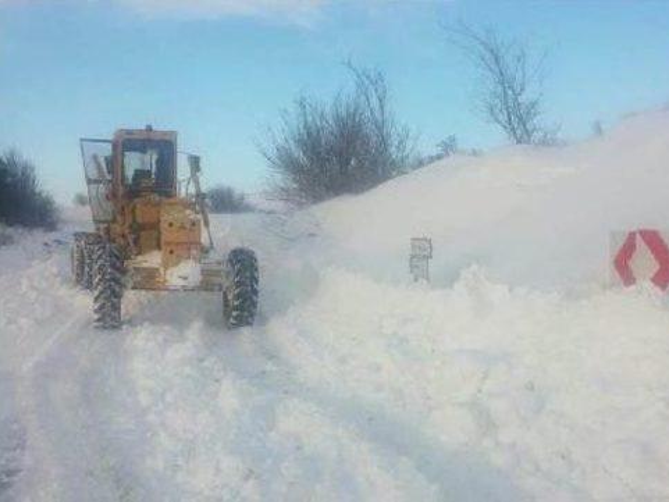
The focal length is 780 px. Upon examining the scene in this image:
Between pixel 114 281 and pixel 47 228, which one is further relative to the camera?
pixel 47 228

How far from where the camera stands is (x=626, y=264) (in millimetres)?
8243

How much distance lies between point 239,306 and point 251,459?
5758 mm

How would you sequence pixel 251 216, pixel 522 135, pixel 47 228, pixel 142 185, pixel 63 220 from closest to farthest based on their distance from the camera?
pixel 142 185 → pixel 522 135 → pixel 251 216 → pixel 47 228 → pixel 63 220

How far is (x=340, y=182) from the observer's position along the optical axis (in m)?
27.5

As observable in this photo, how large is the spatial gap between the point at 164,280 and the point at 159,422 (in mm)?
5165

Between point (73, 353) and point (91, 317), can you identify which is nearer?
point (73, 353)

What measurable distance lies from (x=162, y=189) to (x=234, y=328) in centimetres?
339

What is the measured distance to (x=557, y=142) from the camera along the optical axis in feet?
68.4

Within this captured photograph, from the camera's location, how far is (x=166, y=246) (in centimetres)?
1157

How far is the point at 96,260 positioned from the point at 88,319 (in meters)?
0.93

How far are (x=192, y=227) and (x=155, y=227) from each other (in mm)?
1259

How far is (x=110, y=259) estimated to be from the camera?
444 inches

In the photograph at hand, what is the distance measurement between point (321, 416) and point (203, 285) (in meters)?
5.57

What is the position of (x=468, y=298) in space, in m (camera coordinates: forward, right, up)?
(9.78, 1.68, -0.60)

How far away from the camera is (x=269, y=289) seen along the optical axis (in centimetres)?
1451

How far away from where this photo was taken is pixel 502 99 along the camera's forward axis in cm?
2280

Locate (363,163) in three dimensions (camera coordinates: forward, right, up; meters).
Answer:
(27.39, 1.03, 3.08)

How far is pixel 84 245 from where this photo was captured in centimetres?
1582

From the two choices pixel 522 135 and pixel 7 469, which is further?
pixel 522 135

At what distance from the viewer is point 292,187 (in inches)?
1130

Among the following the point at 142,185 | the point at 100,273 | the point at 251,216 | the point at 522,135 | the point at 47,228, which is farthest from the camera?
the point at 47,228

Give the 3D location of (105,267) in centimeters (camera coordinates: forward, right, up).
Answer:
(1121, -327, -24)
